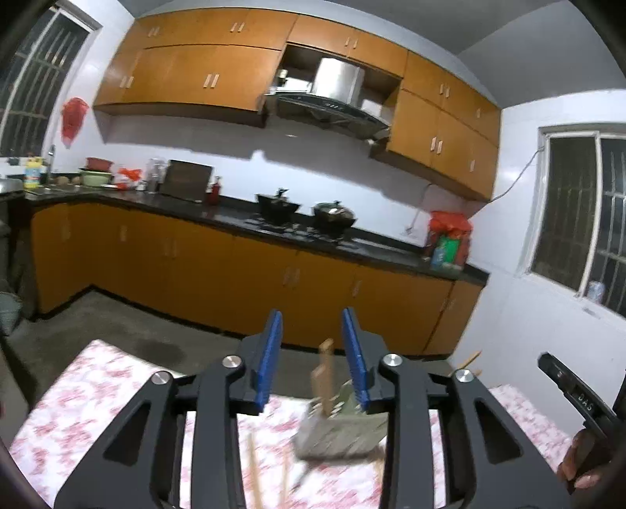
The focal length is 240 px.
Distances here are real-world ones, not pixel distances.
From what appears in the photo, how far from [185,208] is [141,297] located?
0.692 meters

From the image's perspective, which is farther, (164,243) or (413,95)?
(413,95)

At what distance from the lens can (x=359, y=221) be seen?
76.95 inches

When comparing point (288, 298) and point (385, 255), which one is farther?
point (385, 255)

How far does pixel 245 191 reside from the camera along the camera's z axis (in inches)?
70.73

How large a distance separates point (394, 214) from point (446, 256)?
1.965 ft

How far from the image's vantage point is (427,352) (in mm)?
1703

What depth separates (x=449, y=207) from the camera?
202.9cm

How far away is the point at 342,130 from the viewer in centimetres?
171.0

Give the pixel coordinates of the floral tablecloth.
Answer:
(90, 396)

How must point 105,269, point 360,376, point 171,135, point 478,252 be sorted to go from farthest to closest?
point 478,252, point 171,135, point 105,269, point 360,376

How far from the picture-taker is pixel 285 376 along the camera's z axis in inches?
50.52

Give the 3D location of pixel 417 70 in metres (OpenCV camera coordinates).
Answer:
(0.822, -1.434, 1.346)

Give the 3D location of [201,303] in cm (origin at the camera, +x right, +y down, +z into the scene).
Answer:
(-70.0, 31.2, 140.0)

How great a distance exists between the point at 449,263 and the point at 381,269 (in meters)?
0.885

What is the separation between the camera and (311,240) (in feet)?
4.661

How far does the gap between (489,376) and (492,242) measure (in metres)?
1.087

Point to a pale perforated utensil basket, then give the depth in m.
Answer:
(340,433), 0.256 m

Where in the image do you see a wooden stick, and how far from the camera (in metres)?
(324, 376), 0.181 metres

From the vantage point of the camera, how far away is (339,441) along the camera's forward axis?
0.870ft
